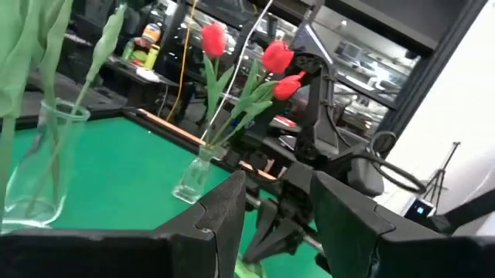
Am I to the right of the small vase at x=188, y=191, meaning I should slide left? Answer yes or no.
yes
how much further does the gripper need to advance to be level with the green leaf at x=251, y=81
32.0 cm from the fingertips.
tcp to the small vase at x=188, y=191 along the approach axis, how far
Roughly 33.9 cm ahead of the tips.
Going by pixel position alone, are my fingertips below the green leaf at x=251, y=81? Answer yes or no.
Yes.
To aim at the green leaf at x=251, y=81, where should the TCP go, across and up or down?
Approximately 0.8 cm to the left and 0.8 cm up.
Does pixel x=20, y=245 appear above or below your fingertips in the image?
In the image, pixel x=20, y=245 is below the fingertips.
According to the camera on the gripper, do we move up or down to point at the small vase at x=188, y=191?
Down.
